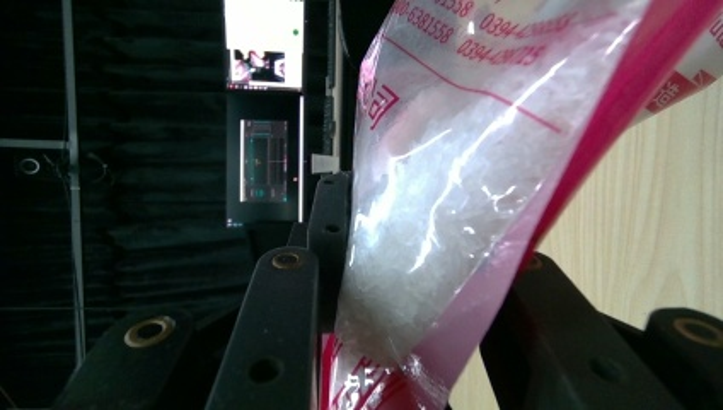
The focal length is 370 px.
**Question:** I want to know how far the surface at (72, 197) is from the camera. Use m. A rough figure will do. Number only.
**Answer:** 2.0

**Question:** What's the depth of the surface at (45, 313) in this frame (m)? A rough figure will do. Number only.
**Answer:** 2.1

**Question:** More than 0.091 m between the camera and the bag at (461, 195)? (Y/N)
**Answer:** N

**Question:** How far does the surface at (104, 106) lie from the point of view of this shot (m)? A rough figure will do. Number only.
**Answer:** 2.0

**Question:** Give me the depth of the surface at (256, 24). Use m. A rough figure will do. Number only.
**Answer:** 1.7

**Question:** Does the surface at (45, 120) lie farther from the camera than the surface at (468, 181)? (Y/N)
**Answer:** Y

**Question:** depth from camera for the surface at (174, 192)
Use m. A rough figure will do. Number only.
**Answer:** 2.1

